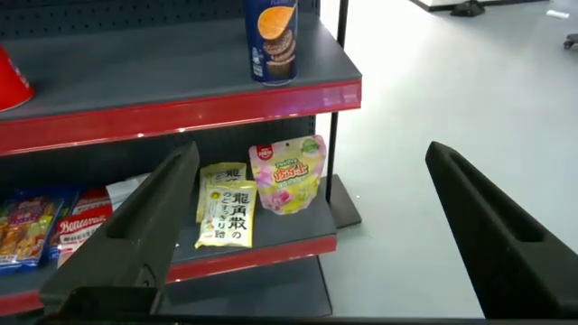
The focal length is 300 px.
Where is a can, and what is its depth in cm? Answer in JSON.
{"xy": [269, 13], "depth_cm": 31.9}
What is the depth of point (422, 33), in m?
2.418
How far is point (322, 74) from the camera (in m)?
0.398
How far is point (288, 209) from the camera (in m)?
0.736
